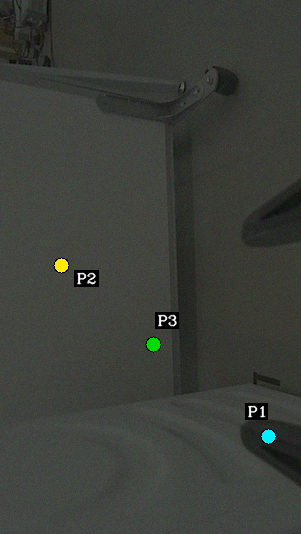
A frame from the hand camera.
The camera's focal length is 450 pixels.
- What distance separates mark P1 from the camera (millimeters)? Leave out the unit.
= 93
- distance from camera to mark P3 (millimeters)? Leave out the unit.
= 1058
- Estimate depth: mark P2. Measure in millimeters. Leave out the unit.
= 989
